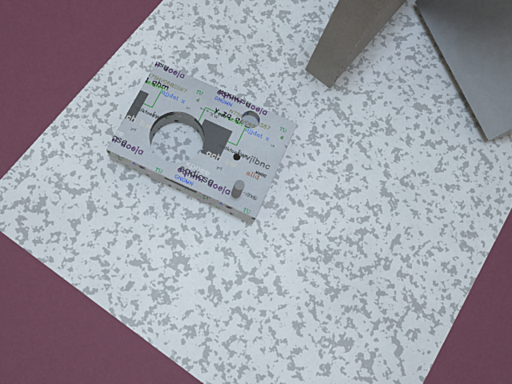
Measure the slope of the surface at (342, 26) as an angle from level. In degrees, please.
90 degrees
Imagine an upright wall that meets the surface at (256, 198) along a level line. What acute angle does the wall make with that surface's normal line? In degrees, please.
0 degrees
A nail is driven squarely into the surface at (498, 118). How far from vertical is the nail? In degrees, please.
77 degrees
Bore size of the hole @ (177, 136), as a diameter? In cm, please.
3 centimeters
